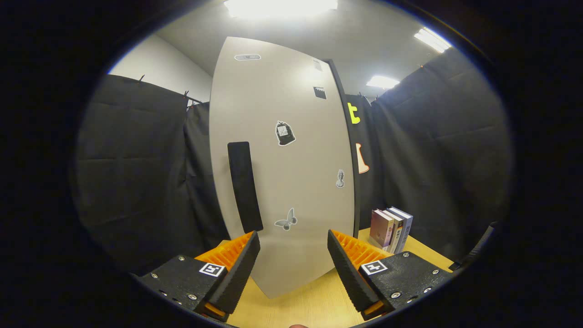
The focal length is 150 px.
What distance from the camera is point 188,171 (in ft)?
2.801

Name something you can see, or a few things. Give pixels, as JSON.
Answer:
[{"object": "tall grey cabinet", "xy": [291, 155]}, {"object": "light wooden table", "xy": [310, 305]}, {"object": "long black handle", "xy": [244, 187]}]

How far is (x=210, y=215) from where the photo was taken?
82.2 centimetres

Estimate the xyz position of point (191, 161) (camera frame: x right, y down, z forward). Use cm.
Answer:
(-76.1, -3.0, 87.9)

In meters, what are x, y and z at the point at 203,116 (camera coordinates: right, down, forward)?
(-0.737, -0.452, 0.943)

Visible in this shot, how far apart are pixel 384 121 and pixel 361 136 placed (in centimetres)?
27.3

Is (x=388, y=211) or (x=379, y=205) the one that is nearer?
(x=388, y=211)

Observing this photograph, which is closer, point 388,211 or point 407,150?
point 388,211

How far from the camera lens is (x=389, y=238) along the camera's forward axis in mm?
417

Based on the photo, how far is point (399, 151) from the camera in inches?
35.36

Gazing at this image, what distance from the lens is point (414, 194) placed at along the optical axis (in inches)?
29.49

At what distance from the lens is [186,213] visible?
2.373ft

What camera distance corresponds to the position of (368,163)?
1079mm

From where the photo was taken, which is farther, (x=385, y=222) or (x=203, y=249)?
(x=203, y=249)

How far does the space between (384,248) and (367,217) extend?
2.027ft

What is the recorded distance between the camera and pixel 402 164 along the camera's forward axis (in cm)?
87.5

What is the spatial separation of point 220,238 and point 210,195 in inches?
14.44

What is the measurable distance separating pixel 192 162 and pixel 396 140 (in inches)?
61.05
